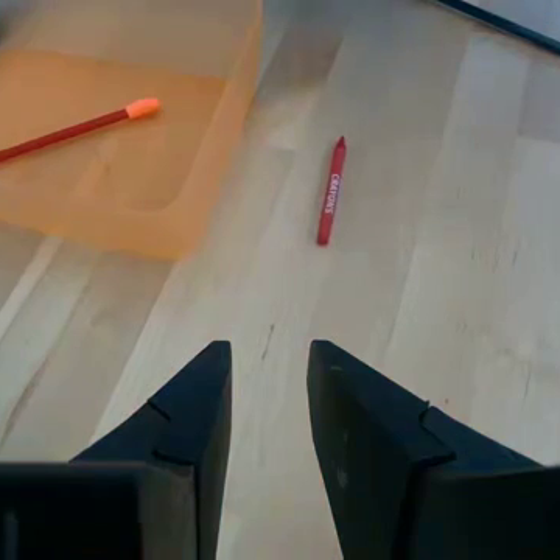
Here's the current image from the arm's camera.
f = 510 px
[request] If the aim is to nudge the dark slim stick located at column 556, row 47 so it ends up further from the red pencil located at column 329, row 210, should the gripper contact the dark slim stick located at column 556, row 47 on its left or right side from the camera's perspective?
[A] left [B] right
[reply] [A] left
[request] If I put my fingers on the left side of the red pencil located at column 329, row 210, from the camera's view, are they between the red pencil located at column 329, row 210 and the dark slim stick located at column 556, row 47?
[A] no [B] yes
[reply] [A] no
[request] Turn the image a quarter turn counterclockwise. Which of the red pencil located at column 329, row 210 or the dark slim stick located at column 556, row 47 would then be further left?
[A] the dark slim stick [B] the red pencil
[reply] [A] the dark slim stick
